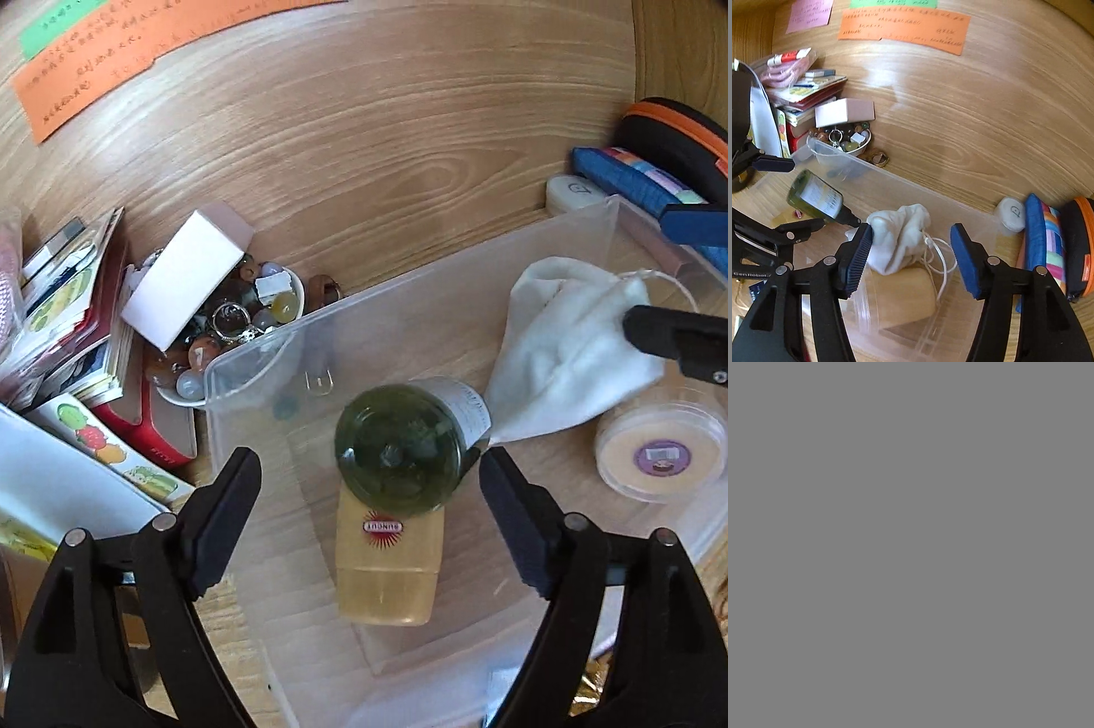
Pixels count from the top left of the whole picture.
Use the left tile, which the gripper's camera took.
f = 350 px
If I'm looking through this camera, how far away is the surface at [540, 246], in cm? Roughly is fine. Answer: 16 centimeters
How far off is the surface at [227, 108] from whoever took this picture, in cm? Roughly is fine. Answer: 15 centimeters
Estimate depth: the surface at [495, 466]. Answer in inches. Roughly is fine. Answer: 4 inches
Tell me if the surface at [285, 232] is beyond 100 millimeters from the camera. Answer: Yes
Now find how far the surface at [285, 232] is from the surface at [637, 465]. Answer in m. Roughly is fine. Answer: 0.25 meters
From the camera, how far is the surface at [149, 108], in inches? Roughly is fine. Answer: 5 inches
